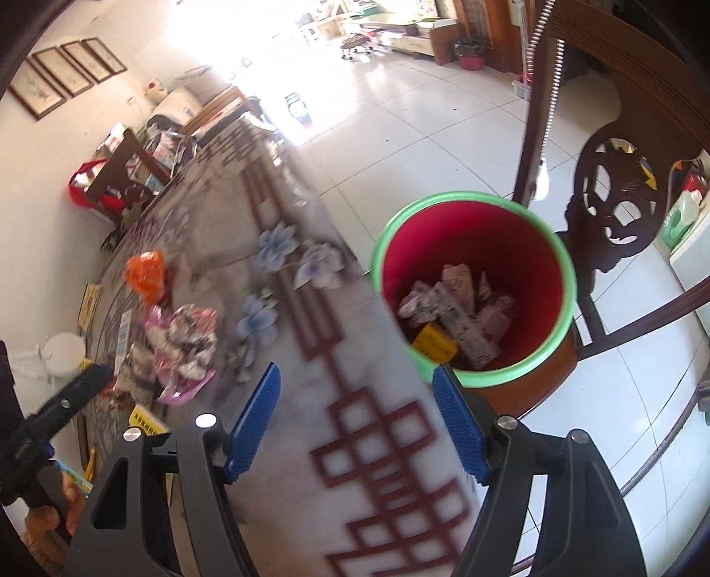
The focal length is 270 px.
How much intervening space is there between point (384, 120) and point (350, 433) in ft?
5.878

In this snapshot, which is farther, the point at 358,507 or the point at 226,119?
the point at 226,119

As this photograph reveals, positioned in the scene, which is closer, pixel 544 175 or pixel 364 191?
pixel 544 175

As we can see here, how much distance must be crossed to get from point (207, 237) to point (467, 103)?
1764mm

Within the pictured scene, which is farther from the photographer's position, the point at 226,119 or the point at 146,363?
the point at 226,119

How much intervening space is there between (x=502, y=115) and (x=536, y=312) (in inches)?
60.54

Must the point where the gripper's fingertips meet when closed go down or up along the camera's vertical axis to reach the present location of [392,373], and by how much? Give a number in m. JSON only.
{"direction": "down", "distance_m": 0.021}

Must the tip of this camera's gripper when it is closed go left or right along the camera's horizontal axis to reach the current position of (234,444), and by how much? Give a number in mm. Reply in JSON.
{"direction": "left", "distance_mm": 38}

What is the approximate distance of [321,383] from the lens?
220 mm

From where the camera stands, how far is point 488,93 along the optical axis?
1280 mm

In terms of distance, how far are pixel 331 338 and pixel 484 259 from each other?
12.35 inches

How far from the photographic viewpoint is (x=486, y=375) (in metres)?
0.242

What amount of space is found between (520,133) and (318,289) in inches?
61.17

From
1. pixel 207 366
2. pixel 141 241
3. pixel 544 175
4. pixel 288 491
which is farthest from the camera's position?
pixel 141 241

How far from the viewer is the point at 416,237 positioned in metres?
0.367

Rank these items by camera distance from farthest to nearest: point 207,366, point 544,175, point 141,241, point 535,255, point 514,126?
1. point 514,126
2. point 141,241
3. point 544,175
4. point 535,255
5. point 207,366

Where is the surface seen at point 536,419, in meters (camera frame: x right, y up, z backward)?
(0.604, -0.401, -0.699)

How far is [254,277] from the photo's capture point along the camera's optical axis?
0.293 meters

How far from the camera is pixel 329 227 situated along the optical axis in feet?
0.980

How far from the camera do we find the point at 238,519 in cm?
19.6

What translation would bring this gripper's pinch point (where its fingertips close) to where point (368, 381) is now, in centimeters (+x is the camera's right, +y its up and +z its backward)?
(0.9, -2.7, -7.8)

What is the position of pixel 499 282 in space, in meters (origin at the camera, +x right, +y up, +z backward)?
(0.241, 0.028, -0.411)

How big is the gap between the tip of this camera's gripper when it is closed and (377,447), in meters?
0.095

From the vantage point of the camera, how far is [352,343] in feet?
0.732

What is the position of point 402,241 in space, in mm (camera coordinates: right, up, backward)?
(62, 76, -350)

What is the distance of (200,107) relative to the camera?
2.094 m

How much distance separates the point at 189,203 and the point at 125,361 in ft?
1.048
